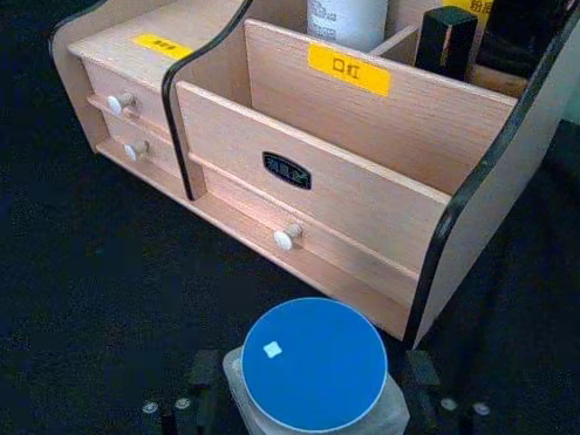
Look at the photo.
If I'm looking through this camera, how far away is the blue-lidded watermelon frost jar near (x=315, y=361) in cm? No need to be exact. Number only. 17
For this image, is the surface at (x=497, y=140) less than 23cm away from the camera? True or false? true
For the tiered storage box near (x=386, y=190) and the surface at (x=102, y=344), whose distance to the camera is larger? surface at (x=102, y=344)
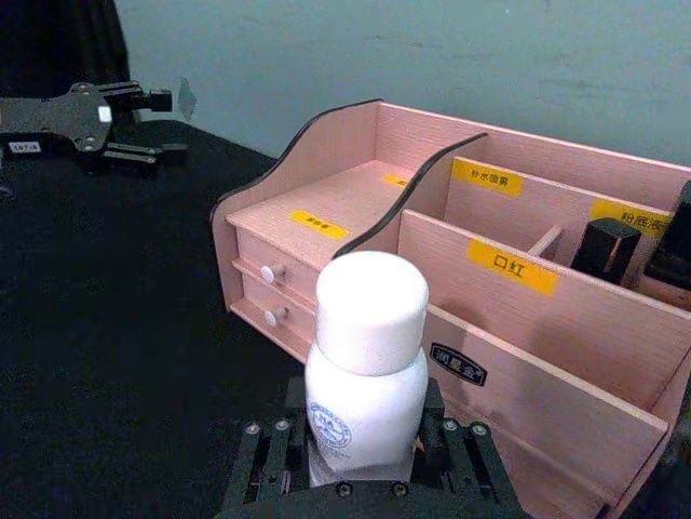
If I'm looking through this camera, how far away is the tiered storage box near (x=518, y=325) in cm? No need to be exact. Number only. 24
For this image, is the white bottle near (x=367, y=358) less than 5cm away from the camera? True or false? false
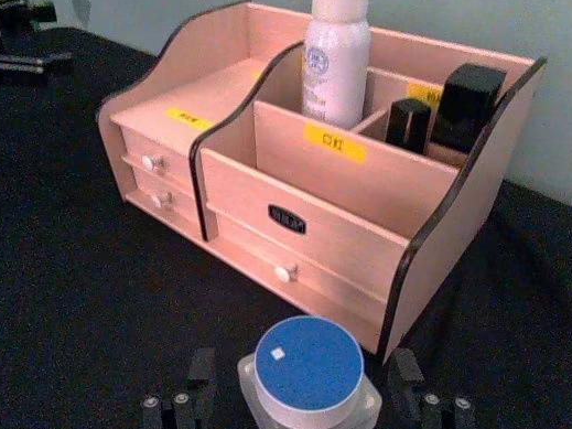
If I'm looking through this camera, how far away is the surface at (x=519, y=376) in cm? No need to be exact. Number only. 26
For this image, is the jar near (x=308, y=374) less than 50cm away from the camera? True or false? true
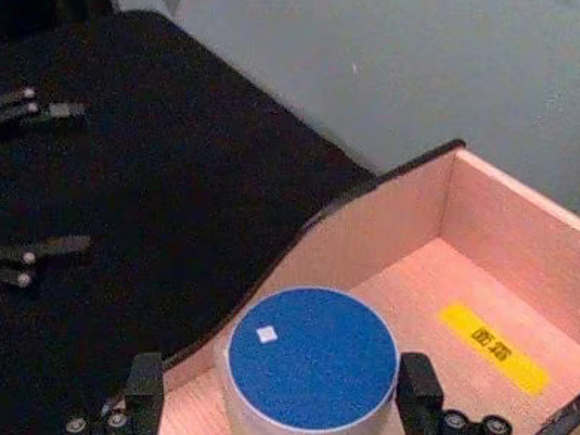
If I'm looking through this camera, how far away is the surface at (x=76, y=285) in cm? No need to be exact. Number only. 39
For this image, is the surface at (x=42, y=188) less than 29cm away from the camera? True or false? false
